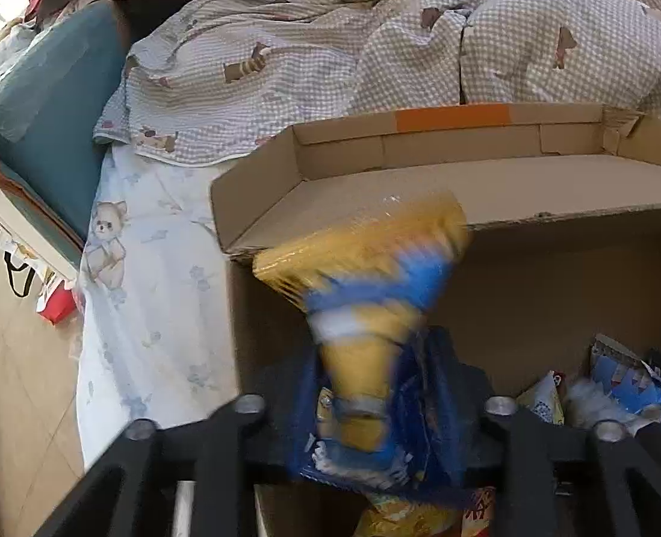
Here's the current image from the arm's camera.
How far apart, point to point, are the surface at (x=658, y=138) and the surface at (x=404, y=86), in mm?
271
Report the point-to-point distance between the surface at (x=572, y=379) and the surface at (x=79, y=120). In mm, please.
629
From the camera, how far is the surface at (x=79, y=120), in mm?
410
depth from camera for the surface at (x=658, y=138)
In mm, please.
180
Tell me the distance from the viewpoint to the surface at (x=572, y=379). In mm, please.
199
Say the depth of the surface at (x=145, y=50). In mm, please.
502
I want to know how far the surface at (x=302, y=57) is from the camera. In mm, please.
428
